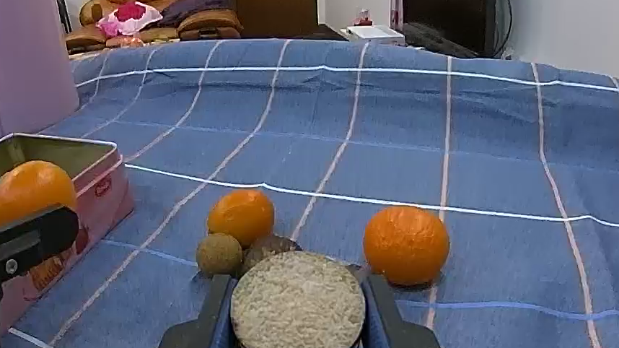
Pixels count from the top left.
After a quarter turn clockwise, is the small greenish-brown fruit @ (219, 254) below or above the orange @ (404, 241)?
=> above
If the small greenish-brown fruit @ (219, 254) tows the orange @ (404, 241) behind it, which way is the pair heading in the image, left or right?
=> left
